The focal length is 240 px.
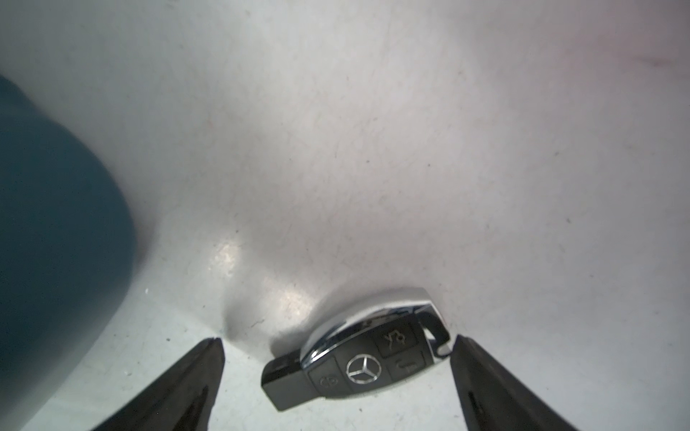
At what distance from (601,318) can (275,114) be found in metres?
0.152

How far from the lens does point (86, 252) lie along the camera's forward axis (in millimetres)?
82

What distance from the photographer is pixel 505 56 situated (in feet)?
0.248

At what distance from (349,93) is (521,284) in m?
0.097

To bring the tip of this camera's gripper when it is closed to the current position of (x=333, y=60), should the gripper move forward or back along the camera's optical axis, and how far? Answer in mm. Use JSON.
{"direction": "back", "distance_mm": 21}

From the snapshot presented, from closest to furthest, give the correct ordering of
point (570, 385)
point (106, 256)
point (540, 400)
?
point (540, 400)
point (106, 256)
point (570, 385)

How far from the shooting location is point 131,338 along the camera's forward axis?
0.100 meters

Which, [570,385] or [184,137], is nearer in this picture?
[184,137]

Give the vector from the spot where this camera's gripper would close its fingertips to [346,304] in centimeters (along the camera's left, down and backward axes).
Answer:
(-0.4, -1.7, -0.3)

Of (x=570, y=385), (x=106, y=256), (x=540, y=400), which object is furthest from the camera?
(x=570, y=385)

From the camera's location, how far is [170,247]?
90mm

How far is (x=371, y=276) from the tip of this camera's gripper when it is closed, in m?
0.031

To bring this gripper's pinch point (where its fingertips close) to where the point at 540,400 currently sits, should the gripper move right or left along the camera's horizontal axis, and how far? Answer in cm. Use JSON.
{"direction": "right", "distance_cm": 5.4}

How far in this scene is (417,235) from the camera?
3.59 inches

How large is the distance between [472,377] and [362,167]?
0.079m

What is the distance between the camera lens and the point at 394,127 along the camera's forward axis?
0.080 meters

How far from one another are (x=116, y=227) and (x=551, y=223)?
159mm

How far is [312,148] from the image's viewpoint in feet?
0.267

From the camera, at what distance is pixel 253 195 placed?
8.5 cm

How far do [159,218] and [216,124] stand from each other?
39 mm

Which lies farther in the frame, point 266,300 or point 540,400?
point 266,300

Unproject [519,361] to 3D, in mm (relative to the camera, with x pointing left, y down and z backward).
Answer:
(-82, 61, -108)

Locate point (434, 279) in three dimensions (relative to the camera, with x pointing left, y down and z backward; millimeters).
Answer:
(-39, 24, -96)

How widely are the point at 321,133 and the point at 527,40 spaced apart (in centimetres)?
6.9

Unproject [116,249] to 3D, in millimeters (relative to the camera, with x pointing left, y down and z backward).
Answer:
(78, 11, -86)

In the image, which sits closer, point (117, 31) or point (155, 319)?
point (117, 31)

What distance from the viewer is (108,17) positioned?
0.227ft
